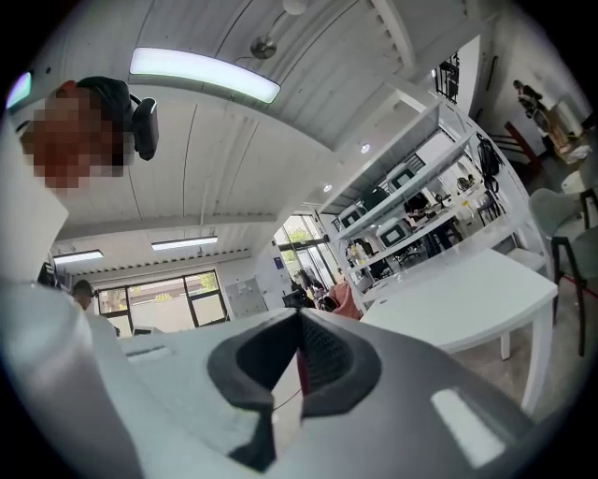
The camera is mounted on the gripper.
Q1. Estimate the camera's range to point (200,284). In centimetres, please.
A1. 358.7 cm, roughly.

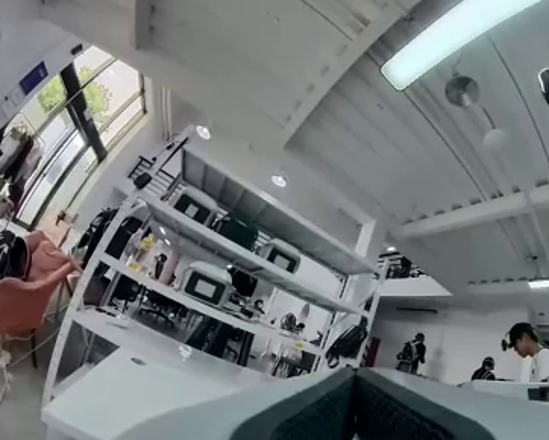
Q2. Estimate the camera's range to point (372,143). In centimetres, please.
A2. 214.1 cm, roughly.

